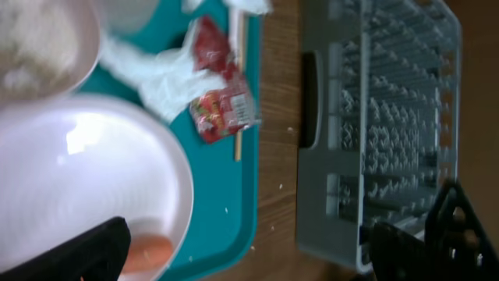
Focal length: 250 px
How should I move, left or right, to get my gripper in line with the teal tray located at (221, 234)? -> left
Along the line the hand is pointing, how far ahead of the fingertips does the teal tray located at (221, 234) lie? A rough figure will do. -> 6 in
